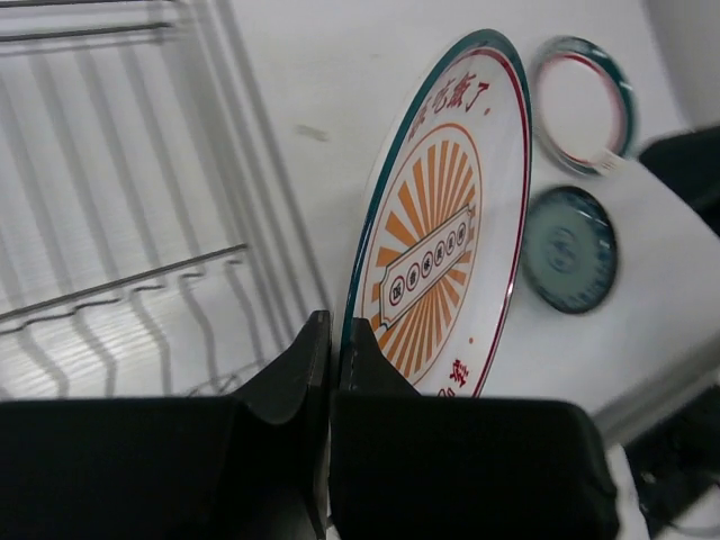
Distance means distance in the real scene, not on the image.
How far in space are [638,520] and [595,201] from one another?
37.0 cm

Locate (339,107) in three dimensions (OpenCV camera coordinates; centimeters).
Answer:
(-2.0, -16.2, 43.0)

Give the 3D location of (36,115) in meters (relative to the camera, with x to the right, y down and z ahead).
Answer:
(-0.248, -0.122, 0.335)

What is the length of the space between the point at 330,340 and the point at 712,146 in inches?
9.61

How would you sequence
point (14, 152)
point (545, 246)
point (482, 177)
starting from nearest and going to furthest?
point (482, 177) < point (14, 152) < point (545, 246)

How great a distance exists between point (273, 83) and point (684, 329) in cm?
59.7

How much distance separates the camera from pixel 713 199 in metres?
0.26

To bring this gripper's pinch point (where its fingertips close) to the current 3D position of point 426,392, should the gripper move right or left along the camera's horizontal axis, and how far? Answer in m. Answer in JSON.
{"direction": "right", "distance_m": 0.040}

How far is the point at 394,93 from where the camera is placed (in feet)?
1.49

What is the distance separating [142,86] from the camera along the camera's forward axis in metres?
0.36

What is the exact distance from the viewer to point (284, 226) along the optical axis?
398 mm

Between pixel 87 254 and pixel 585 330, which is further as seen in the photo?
pixel 585 330

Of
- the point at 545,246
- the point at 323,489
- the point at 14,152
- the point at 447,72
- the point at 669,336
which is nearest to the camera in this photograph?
the point at 323,489

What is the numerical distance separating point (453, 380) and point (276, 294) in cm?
19.5

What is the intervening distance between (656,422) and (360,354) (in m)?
0.57

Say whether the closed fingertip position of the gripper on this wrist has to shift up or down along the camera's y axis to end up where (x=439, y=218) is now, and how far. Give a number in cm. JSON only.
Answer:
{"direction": "up", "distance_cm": 4.1}

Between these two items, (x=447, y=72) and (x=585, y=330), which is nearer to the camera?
(x=447, y=72)

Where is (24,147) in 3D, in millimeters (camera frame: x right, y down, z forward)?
(-253, -95, 329)

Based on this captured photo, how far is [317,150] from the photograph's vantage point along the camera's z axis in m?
0.42

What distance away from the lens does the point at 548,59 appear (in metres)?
0.53

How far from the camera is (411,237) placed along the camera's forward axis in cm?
17.4

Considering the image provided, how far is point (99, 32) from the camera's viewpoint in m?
0.36

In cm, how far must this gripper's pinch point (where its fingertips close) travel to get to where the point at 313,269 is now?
25.8

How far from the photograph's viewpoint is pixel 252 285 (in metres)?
0.38

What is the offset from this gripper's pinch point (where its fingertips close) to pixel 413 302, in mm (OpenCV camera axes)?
(29, -5, 40)

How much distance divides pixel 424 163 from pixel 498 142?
0.229ft

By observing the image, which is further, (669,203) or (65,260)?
(669,203)
